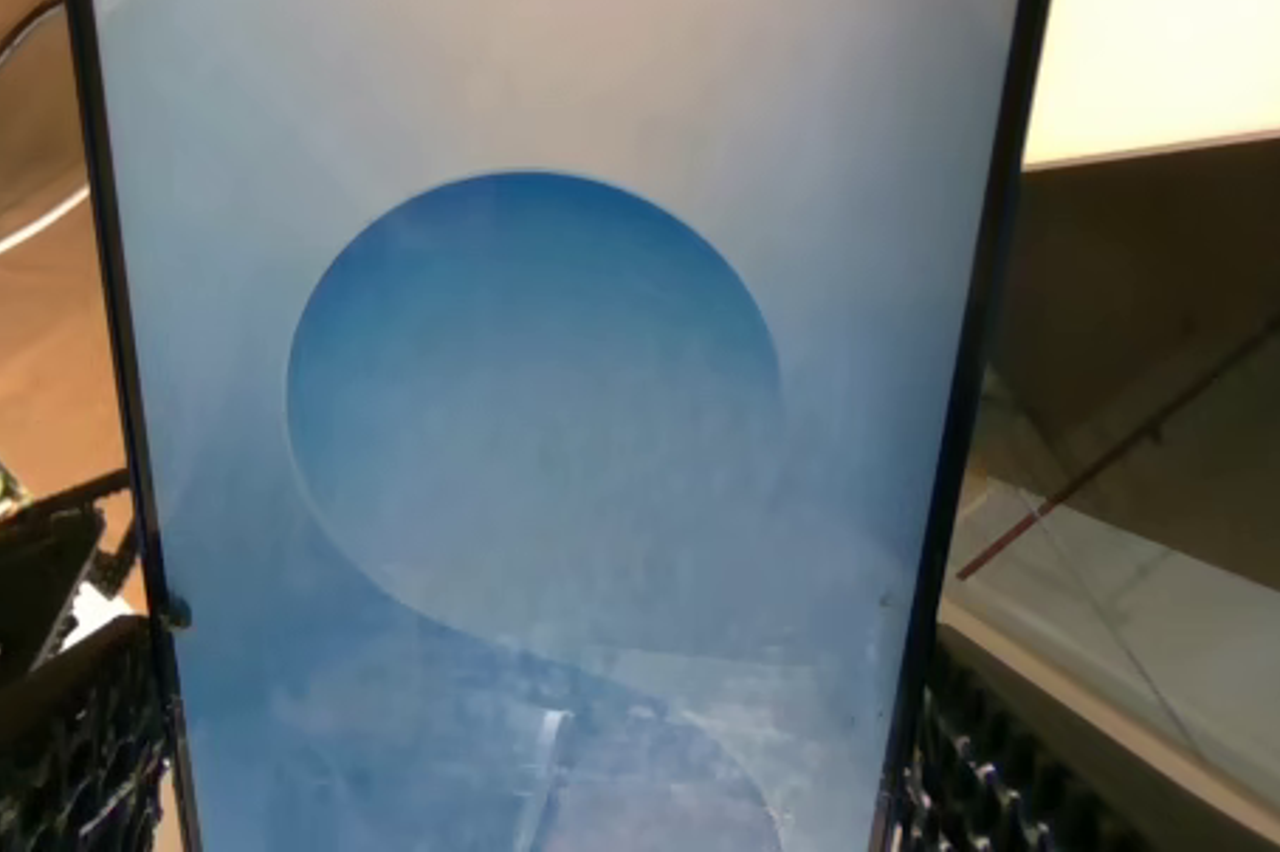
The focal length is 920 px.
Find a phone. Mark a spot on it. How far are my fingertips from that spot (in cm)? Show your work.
Where the fingertips would meet: pixel (533, 669), depth ~ 9.5 cm
Phone: pixel (556, 105), depth ~ 7.5 cm
Forward = object depth - fingertip depth = 7.5 - 9.5 = -2.0 cm
Right of the fingertips ~ 0.2 cm
Down from the fingertips ~ -5.3 cm
Straight-line distance = sqrt(forward**2 + right**2 + down**2) = sqrt((-2.0)**2 + 0.2**2 + (-5.3)**2) = 5.7 cm
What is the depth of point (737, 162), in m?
0.076
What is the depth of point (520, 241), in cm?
7.9
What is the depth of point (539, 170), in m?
0.077
